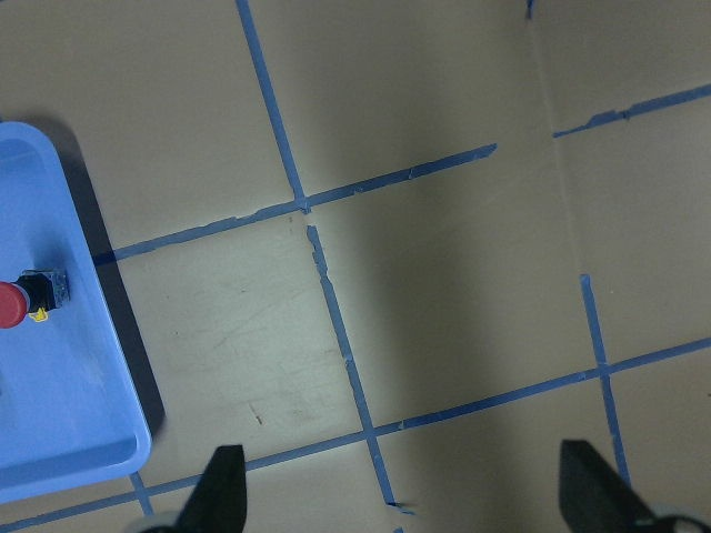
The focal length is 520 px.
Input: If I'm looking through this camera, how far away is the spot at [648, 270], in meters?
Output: 0.498 meters.
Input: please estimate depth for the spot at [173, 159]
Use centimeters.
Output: 46.6 centimeters.
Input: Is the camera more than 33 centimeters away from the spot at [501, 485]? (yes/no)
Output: Yes.
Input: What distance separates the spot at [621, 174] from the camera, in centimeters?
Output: 48.0 centimeters.
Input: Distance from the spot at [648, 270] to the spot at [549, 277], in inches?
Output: 3.8 inches.
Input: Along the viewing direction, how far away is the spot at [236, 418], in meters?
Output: 0.515 meters.
